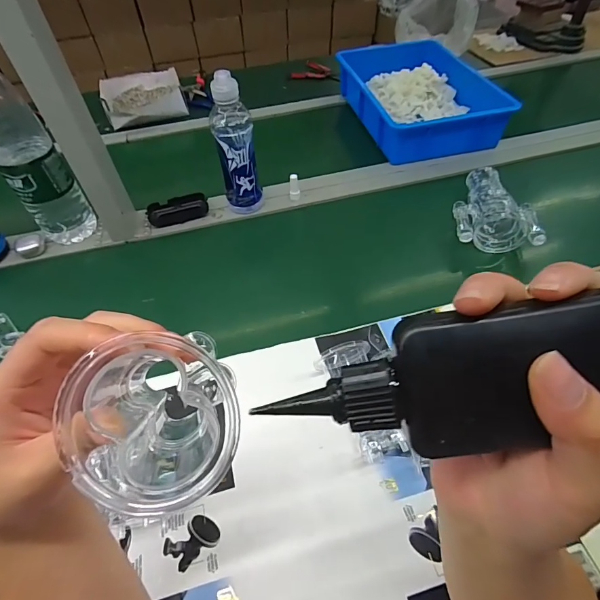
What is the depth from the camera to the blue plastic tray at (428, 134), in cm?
91.4
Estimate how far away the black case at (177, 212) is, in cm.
73.7
